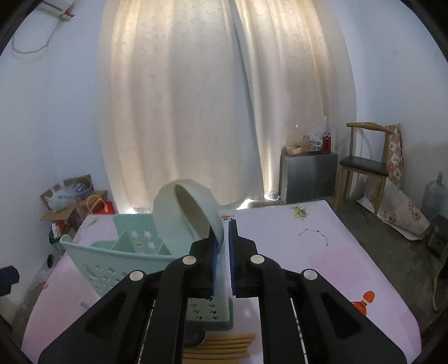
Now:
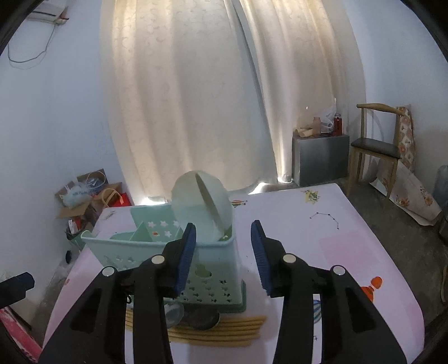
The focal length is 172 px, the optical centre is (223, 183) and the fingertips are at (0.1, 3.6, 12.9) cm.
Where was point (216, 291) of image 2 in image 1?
[202, 308]
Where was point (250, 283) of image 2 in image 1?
[237, 300]
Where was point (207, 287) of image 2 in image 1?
[192, 304]
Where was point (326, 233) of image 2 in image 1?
[315, 249]
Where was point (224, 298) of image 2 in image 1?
[211, 315]
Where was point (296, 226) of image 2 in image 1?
[285, 243]
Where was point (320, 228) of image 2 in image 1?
[309, 244]
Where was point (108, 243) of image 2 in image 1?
[90, 251]
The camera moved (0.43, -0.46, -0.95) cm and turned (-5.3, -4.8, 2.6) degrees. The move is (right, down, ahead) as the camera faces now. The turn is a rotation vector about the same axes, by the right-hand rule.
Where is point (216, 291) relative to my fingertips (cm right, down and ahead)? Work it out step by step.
Same point in image 1: (202, 308)
Lens distortion: too large to triangulate
Estimated depth ~ 16.9 cm
Right of the camera ~ -0.8 cm
Down from the camera ~ 12.5 cm
Offset = (right, down, depth) - fingertips = (-0.8, 12.5, 16.9) - (0.1, 3.6, 12.9) = (-0.9, 8.9, 4.0) cm
Between the fingers? no
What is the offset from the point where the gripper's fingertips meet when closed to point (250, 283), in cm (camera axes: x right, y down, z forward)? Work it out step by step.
Same point in image 1: (237, 300)
Lens distortion: too large to triangulate
Estimated depth ~ 23.2 cm
Right of the camera ~ 4.2 cm
Down from the camera ~ 15.7 cm
Offset = (right, down, depth) - fingertips = (4.2, 15.7, 23.2) - (0.1, 3.6, 12.9) = (4.1, 12.1, 10.3) cm
Between the fingers? no
